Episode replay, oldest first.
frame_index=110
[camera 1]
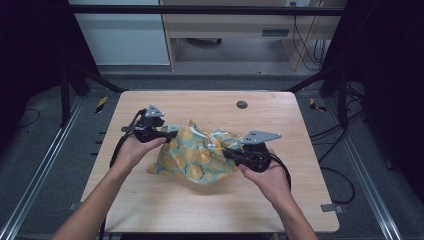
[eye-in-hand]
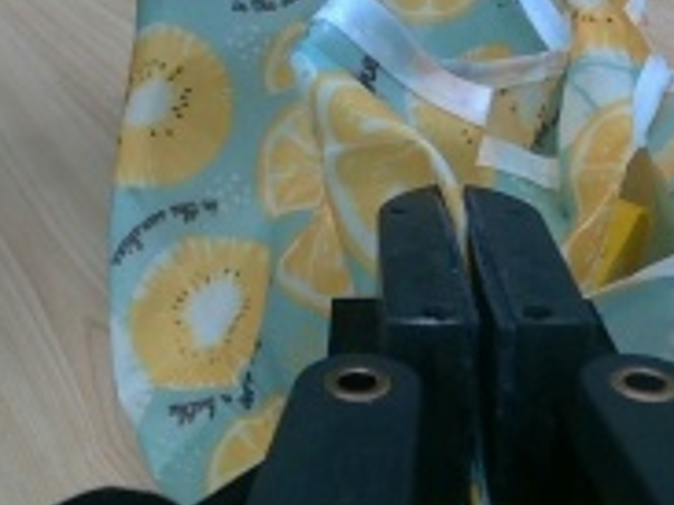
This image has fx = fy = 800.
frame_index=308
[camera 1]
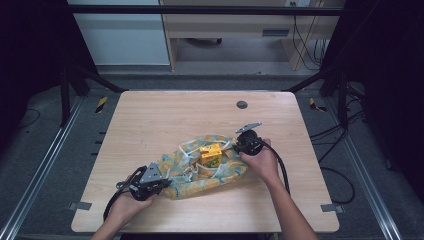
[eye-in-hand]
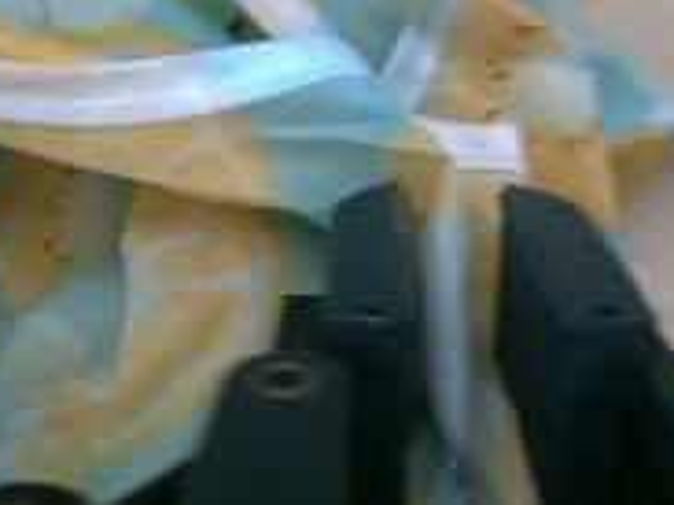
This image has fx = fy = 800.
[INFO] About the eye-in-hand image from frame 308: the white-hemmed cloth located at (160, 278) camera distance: 4.4 in.
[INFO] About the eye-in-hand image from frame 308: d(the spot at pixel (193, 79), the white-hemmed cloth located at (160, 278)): 1.1 in.
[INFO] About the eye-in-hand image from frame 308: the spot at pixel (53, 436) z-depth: 4.1 in.
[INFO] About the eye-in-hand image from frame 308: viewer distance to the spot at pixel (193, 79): 4.2 in.
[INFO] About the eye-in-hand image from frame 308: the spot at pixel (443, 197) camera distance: 3.9 in.
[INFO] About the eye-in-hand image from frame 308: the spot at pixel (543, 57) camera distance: 4.7 in.
